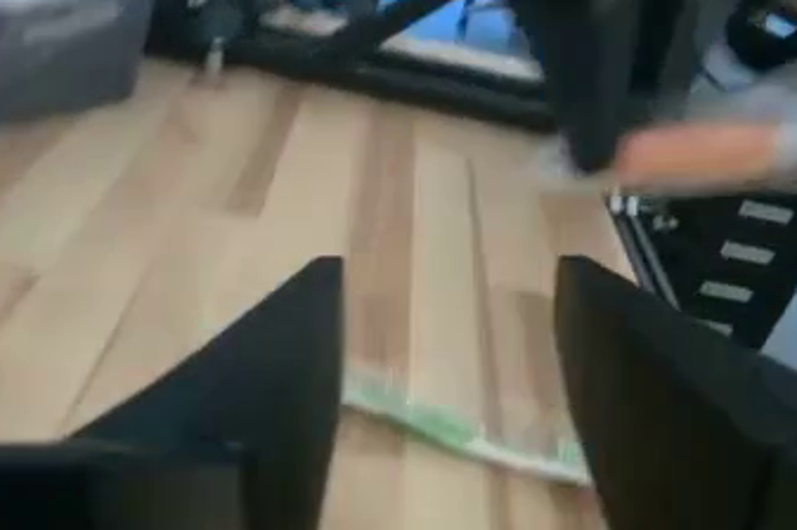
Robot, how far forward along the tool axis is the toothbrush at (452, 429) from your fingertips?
17.0 cm
